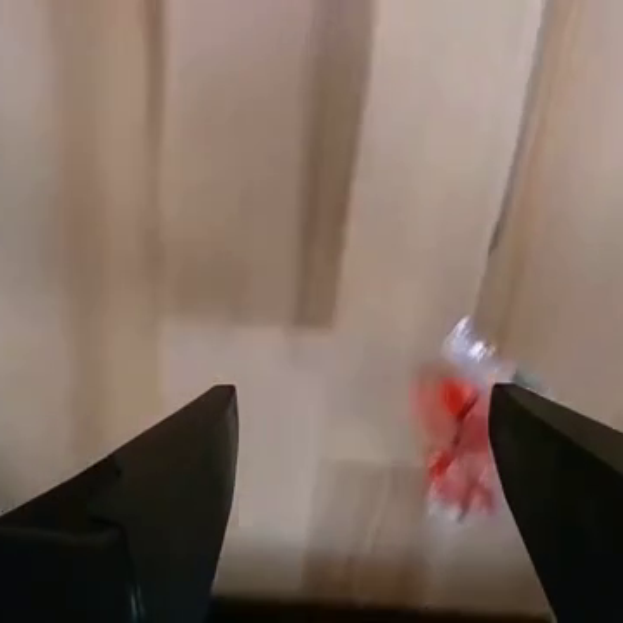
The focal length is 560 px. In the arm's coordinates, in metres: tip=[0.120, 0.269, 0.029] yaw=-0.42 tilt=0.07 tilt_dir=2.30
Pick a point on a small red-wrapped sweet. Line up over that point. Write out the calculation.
Small red-wrapped sweet: pixel (457, 424)
Spot straight below the gripper: (369, 338)
Gap right in the image ≈ 0.025 m
Gap up in the image ≈ -0.024 m
Image right, in the arm's axes = (cos(yaw), sin(yaw)) = (cos(-0.42), sin(-0.42)) = (0.913, -0.408)
Image up, in the arm's axes = (-sin(yaw), cos(yaw)) = (0.408, 0.913)
Move = gap right * image right + gap up * image up = 0.025 * (0.913, -0.408) + (-0.024) * (0.408, 0.913) = (0.013, -0.032) m
New position = tip + move = (0.120, 0.269) + (0.013, -0.032) = (0.133, 0.237) m
Length of the move = sqrt(0.013^2 + (-0.032)^2) = 0.035 m
Lined up already (within 0.02 m)? 0.035 >= 0.02, so no
